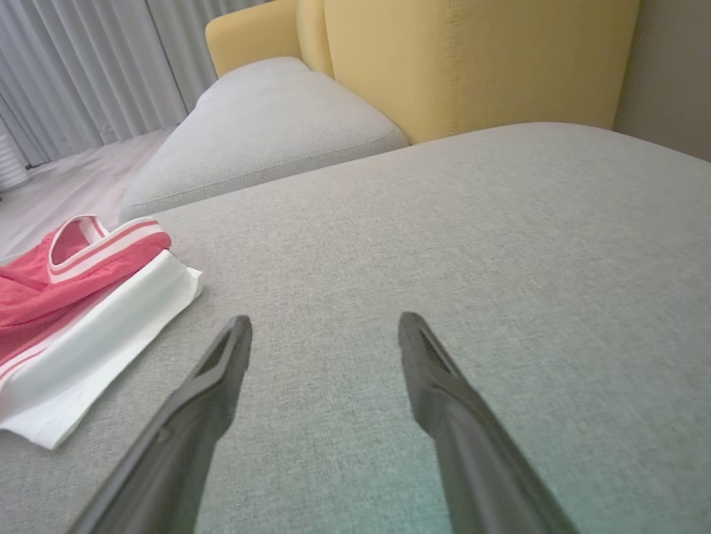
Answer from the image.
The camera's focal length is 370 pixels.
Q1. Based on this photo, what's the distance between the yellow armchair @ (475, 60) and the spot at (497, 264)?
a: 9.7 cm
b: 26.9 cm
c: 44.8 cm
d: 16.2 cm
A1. c

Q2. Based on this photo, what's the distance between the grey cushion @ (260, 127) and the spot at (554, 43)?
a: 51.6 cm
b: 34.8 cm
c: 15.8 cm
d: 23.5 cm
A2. a

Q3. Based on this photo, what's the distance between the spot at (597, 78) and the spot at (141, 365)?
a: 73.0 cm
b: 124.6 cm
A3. a

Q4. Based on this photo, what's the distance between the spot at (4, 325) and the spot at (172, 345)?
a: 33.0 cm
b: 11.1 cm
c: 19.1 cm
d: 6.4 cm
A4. b

